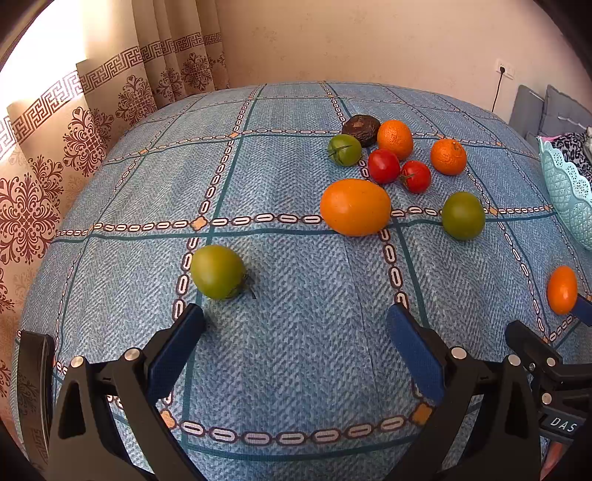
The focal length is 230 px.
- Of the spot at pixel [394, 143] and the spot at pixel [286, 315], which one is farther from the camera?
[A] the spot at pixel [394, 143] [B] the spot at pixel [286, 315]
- [A]
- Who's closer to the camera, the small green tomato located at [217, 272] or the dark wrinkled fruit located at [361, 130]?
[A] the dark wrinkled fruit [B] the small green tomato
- [B]
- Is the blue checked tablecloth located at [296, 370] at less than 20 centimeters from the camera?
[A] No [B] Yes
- [B]
